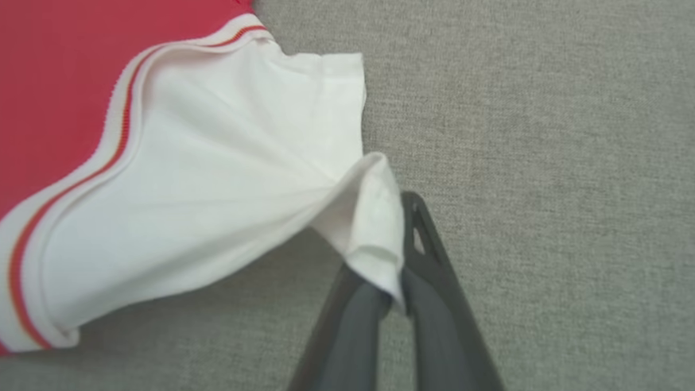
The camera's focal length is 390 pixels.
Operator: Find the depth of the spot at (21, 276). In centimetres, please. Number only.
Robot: 12.4
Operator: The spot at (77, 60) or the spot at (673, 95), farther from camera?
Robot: spot at (77, 60)
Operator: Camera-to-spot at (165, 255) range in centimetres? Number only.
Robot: 12.0
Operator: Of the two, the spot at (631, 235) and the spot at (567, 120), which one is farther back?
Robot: spot at (567, 120)
